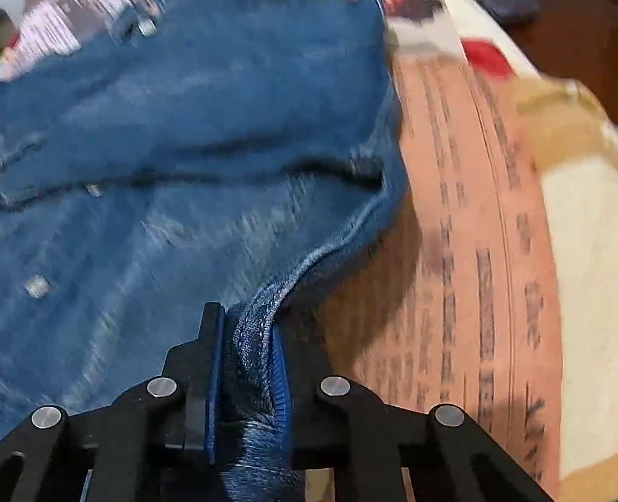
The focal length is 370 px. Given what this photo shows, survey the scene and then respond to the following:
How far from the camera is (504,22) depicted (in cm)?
100.7

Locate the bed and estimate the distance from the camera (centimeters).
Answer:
(493, 211), 21.9 centimeters

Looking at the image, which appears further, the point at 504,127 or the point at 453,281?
the point at 504,127

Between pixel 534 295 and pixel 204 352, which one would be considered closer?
pixel 204 352

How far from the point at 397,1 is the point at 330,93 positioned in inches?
10.82

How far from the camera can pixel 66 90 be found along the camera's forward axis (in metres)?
0.312

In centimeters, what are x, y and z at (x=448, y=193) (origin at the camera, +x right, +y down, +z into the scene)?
(9.2, -3.6, 22.7)

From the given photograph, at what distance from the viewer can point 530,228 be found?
0.681ft

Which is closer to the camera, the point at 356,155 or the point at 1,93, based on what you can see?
the point at 356,155

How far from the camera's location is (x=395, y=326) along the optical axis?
0.194 metres

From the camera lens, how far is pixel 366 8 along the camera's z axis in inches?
11.23

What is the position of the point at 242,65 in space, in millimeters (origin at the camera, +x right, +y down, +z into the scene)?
(-51, -153, 275)

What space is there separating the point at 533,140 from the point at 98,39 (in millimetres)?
439

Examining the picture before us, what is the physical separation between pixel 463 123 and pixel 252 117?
0.157 meters

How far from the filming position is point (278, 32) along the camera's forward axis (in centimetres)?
28.3

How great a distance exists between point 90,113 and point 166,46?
0.098 meters

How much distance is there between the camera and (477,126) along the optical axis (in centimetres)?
24.7

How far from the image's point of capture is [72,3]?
1.455 feet
